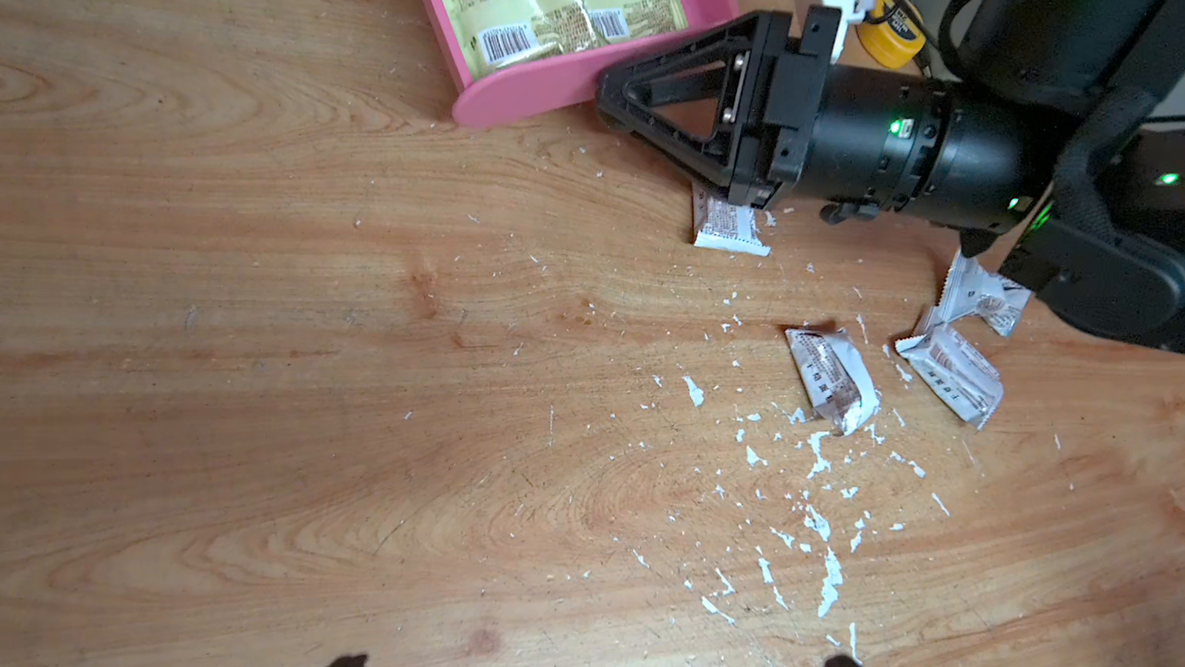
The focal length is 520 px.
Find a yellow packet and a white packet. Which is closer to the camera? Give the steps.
Yellow packet: at (525, 20), depth ≈ 27.0 cm
White packet: at (828, 360), depth ≈ 32.5 cm
Depths: 27.0 < 32.5
Answer: yellow packet
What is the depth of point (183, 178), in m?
0.247
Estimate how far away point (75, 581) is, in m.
0.203
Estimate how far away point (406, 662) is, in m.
0.234
